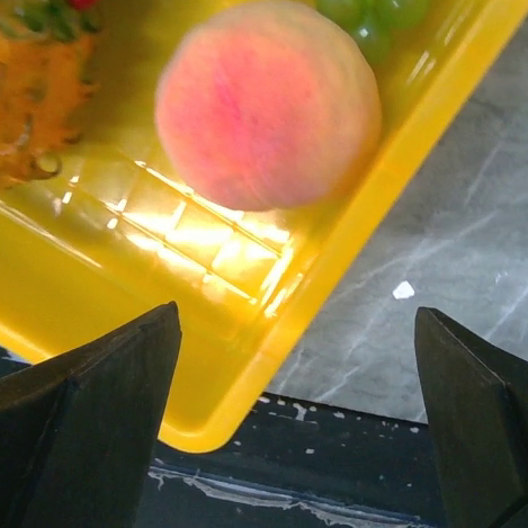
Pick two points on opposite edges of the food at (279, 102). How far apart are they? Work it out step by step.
Real size ≈ 7.4 cm
Endpoints: (161, 142), (372, 71)
Apparent size = √((372 - 161)² + (142 - 71)²) = 223 px
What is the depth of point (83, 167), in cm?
23.4
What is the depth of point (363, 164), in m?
0.16
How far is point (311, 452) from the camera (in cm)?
27.2
